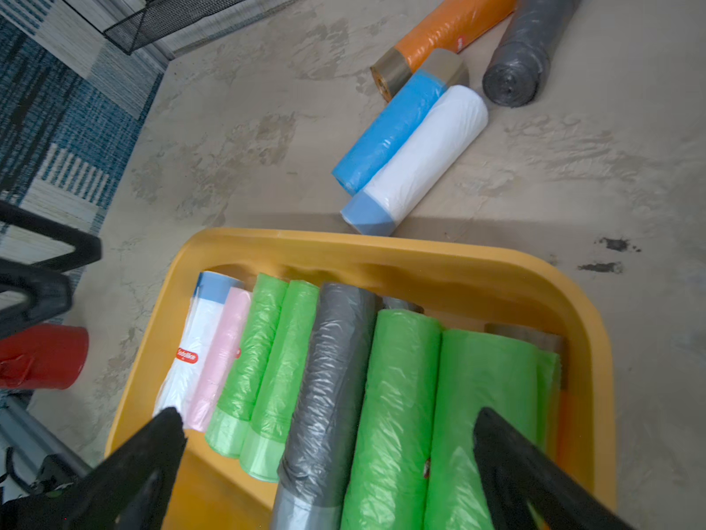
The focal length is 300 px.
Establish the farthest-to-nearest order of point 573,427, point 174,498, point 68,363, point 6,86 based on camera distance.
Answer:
1. point 6,86
2. point 68,363
3. point 174,498
4. point 573,427

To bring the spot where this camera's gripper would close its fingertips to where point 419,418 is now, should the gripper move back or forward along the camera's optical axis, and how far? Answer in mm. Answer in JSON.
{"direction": "forward", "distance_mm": 72}

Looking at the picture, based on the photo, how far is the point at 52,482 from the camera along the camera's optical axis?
0.37 m

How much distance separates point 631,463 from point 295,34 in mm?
599

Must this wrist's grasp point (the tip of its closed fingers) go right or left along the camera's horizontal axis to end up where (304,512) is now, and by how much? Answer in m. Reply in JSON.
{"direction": "left", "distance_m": 0.020}

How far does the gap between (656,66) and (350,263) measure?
0.925 ft

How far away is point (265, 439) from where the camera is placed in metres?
0.23

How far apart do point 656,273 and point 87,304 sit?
0.72 metres

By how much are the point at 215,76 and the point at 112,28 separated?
19.1cm

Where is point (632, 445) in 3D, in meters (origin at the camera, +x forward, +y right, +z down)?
(0.194, 0.166, 0.101)

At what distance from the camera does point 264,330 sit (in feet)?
0.89

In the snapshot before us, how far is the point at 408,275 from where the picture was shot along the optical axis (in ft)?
0.82

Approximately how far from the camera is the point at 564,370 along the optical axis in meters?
0.18

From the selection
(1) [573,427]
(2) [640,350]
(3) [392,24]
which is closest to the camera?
(1) [573,427]

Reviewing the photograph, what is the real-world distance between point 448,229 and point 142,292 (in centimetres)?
44.1

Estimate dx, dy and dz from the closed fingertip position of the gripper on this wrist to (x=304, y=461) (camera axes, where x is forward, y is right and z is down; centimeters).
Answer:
(7.9, -2.1, 5.8)

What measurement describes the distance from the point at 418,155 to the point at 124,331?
46.5cm

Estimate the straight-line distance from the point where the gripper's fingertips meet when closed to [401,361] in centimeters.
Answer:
8.8

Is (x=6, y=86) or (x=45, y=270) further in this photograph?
(x=6, y=86)

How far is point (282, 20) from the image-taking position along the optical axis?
50.5 centimetres

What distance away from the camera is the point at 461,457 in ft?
0.49

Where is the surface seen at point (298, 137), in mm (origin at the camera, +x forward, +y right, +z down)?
(396, -76, -161)

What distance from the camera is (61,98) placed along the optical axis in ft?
1.73

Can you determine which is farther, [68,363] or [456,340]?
[68,363]

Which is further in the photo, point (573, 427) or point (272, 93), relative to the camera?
point (272, 93)

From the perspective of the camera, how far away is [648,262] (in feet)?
0.72

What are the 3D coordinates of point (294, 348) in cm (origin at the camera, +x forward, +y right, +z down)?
(24.9, -5.0, 6.6)
